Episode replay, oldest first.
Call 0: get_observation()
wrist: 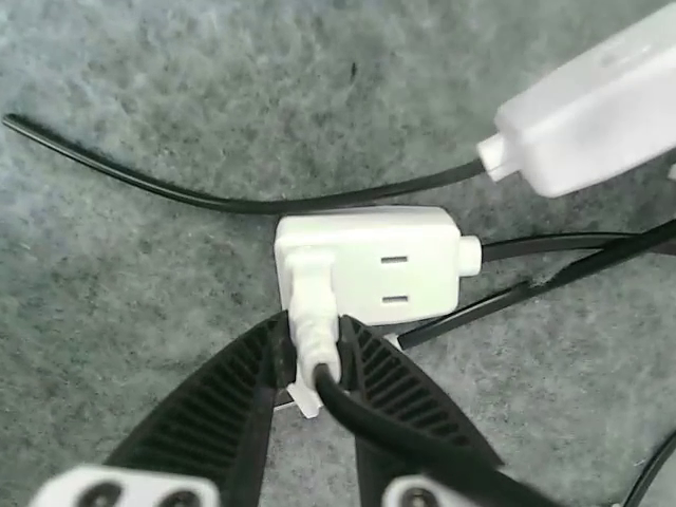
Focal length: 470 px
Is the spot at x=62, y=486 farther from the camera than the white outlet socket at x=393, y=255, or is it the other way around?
The white outlet socket at x=393, y=255
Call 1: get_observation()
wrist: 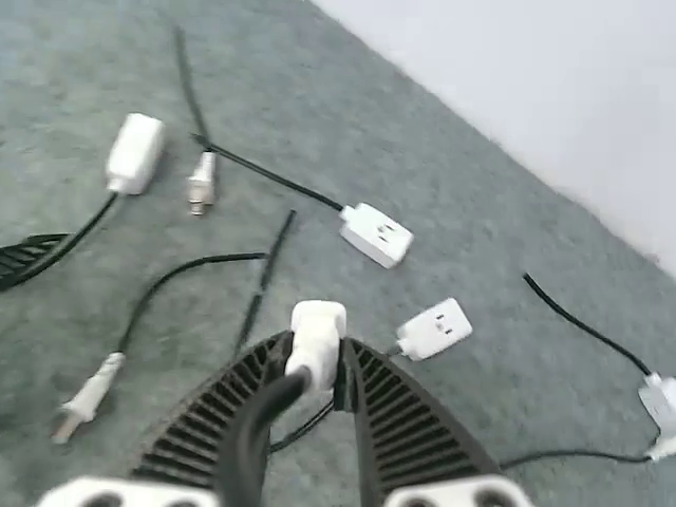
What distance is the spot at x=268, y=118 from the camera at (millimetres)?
Approx. 398 mm
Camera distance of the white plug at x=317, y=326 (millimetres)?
Approx. 132 mm
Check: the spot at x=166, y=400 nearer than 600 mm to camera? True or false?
True
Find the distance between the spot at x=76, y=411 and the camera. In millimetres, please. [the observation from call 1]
Approx. 261 mm
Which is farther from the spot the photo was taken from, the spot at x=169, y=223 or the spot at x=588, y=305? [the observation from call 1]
The spot at x=588, y=305
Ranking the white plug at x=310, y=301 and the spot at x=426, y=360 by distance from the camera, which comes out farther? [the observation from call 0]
The spot at x=426, y=360
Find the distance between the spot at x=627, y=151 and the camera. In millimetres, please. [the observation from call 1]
Approx. 415 mm
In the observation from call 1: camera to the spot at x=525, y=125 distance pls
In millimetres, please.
Approx. 445 mm
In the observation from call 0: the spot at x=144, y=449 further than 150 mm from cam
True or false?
False
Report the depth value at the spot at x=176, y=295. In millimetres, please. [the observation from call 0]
Approx. 150 mm
